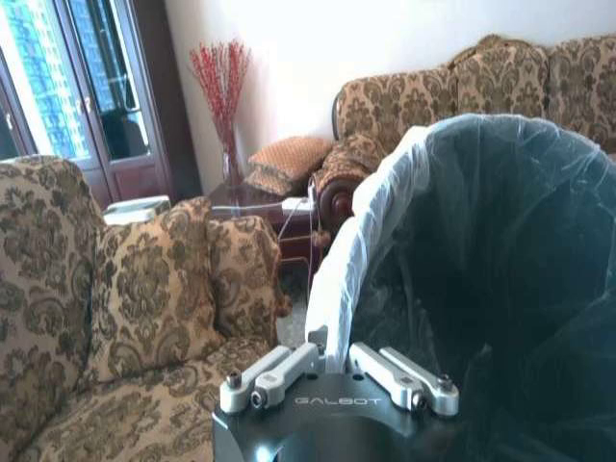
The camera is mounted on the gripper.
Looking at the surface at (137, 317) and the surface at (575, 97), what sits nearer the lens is the surface at (137, 317).
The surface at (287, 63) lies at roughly 2.18 m from the camera.
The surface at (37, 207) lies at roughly 0.94 m from the camera.
